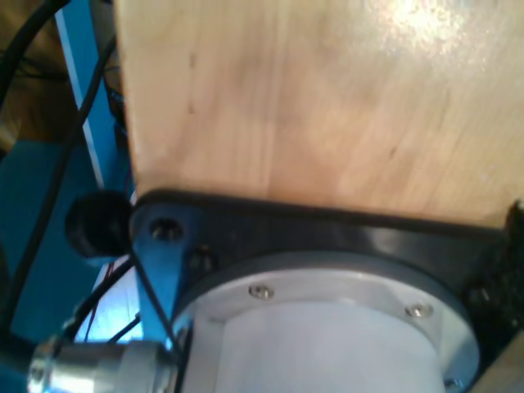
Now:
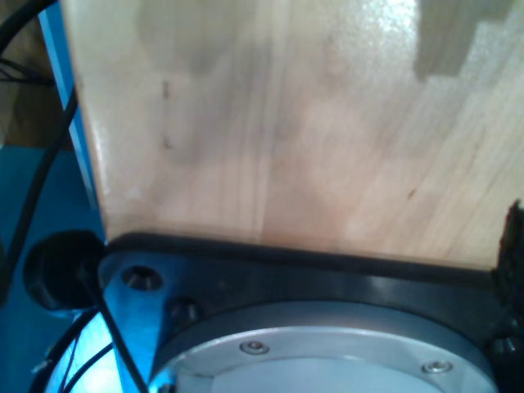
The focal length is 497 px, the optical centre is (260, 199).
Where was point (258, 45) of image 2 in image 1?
[266, 23]
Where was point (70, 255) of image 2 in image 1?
[104, 211]
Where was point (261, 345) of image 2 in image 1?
[267, 290]
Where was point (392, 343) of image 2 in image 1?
[378, 285]
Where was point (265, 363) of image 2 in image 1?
[270, 304]
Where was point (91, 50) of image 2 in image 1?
[133, 28]
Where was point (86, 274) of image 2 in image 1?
[118, 227]
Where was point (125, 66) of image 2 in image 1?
[160, 41]
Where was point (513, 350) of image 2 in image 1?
[488, 299]
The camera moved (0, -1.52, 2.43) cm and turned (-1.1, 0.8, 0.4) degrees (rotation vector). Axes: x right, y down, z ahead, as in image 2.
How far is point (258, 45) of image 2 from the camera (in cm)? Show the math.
Match in image 1: (266, 23)
Lens distortion: small
With the camera's turn undone = (266, 23) rotated by (1.1, -0.8, -0.4) degrees = (258, 12)
Parallax in y = 12 - 45 = -33 px
Pixels from centre = 12 - 199 = -187 px
Depth = (focal length * move down - pixels from centre * move ahead) / parallax = (497 * (-1.52) - (-187) * 2.43) / (-33) = (-755.44 - (-454.41)) / (-33) = -301.03 / (-33) = 9.1 cm
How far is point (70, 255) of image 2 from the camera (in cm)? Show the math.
Match in image 1: (104, 211)
Lens distortion: small
With the camera's turn undone = (104, 211) rotated by (1.1, -0.8, -0.4) degrees = (96, 203)
Parallax in y = 203 - 255 = -52 px
Pixels from centre = 203 - 199 = 4 px
Depth = (focal length * move down - pixels from centre * move ahead) / parallax = (497 * (-1.52) - 4 * 2.43) / (-52) = (-755.44 - 9.72) / (-52) = -765.16 / (-52) = 14.7 cm
